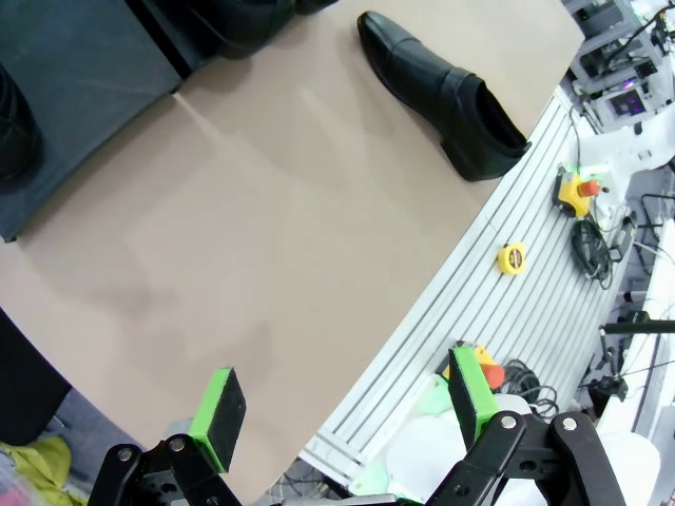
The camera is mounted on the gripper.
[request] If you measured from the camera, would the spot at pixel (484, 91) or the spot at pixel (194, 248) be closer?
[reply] The spot at pixel (194, 248)
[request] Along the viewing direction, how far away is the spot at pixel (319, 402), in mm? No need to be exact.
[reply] 394 mm
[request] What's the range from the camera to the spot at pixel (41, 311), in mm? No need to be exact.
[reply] 286 mm
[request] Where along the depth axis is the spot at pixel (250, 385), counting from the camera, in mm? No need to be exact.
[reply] 366 mm
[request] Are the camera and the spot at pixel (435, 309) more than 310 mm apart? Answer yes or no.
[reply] Yes
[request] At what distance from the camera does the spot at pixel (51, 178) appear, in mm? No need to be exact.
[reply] 242 mm
